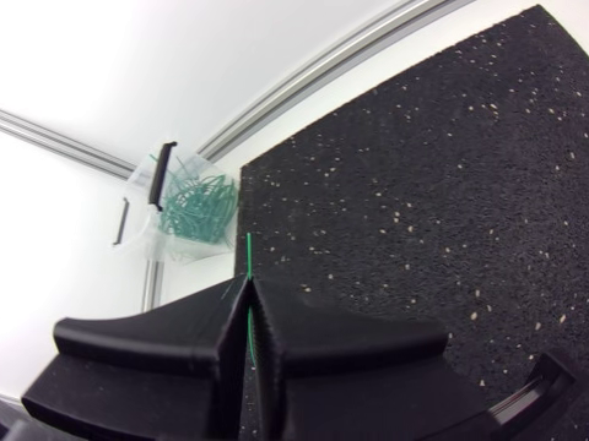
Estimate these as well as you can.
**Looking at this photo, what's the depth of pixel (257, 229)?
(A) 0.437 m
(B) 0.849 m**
(A) 0.437 m

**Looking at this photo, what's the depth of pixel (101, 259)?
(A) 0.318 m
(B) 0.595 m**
(B) 0.595 m

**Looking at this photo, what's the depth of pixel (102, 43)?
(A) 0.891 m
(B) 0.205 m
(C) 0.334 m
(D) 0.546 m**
(C) 0.334 m

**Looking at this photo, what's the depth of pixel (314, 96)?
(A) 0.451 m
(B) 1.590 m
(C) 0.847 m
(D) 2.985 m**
(A) 0.451 m

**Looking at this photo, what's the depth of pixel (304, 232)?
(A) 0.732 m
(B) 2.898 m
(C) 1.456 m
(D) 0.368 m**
(D) 0.368 m

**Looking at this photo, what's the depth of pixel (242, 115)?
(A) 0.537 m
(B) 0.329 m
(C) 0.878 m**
(A) 0.537 m

